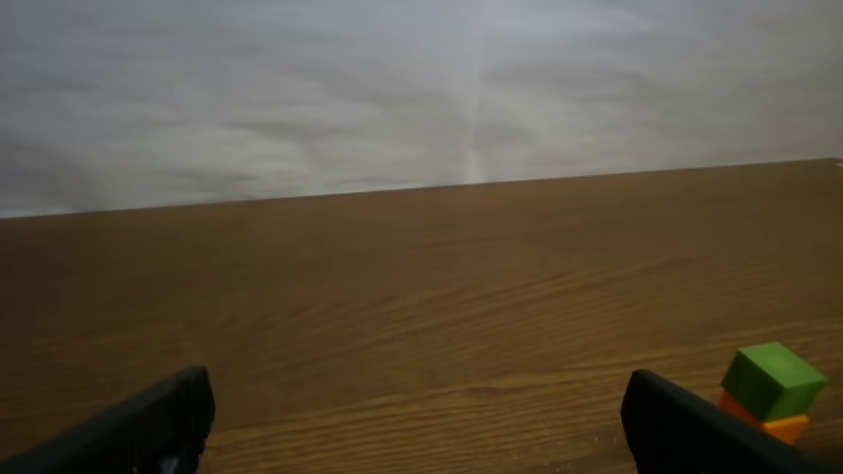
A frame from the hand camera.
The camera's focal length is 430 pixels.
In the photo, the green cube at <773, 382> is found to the right of the gripper.
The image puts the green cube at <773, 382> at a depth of 21.3cm.
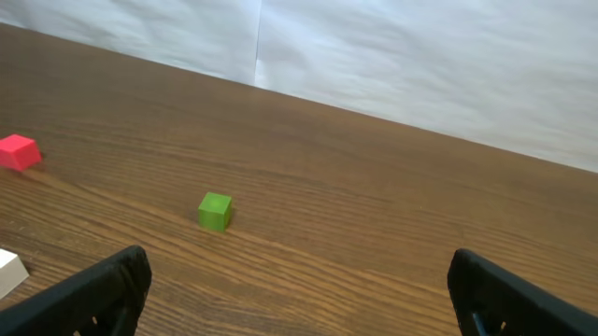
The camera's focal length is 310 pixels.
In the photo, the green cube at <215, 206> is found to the left of the gripper.
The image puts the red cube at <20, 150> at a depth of 32.9cm.
